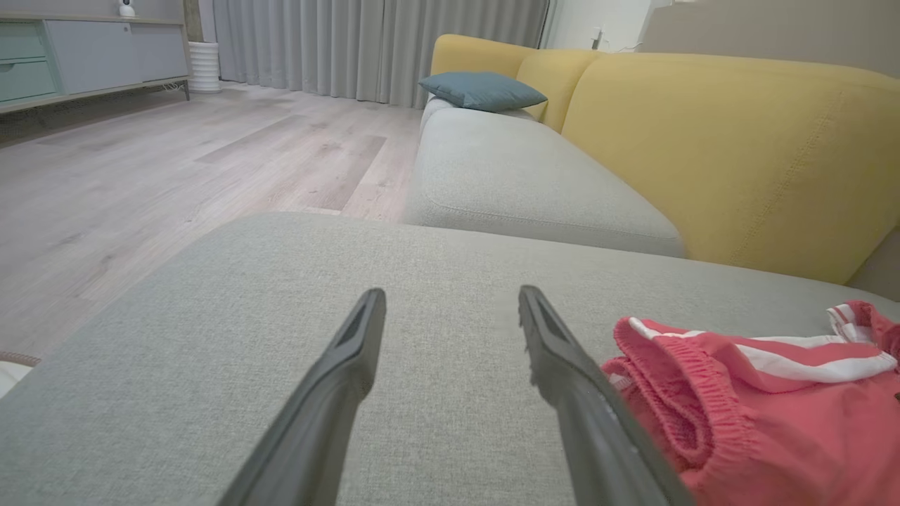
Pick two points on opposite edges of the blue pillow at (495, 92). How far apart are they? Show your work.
True span ≈ 53.4 cm
Edge pixels: (429, 92), (538, 92)
Span in the image = 538 - 429 = 109 px
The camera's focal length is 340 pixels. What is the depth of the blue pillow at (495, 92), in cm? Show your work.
Distance = focal length · true span / span in the image = 340 · 53.4 / 109 = 166.6 cm
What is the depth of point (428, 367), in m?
0.245
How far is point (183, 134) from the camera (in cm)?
174.9
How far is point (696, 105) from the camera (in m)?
0.748
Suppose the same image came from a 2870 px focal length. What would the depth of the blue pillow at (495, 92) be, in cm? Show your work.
Distance = focal length · true span / span in the image = 2870 · 53.4 / 109 = 1406.0 cm
